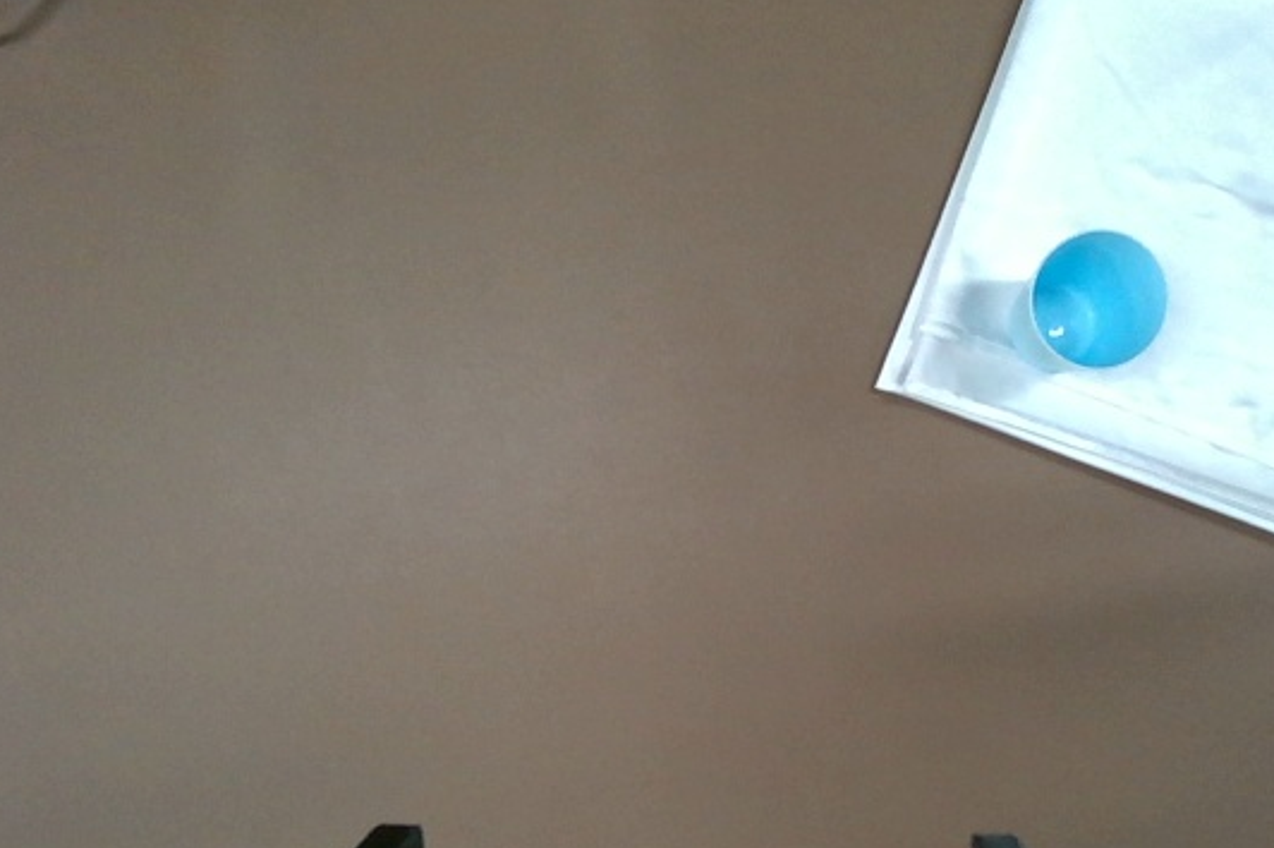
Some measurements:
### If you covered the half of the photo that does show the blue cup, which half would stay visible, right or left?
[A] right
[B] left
[B]

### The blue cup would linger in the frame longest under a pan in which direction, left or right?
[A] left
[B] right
[B]

